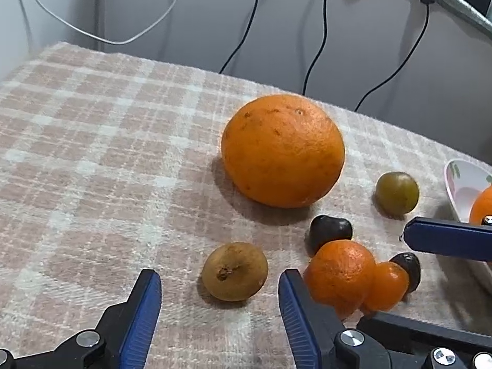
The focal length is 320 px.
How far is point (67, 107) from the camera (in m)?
0.208
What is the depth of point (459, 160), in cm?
24.2
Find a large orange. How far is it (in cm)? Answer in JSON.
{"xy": [282, 151], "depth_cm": 15.8}
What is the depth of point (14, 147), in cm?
17.2
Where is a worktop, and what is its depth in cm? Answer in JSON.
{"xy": [17, 172], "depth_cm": 16.0}
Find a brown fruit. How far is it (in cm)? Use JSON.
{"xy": [235, 271], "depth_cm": 13.2}
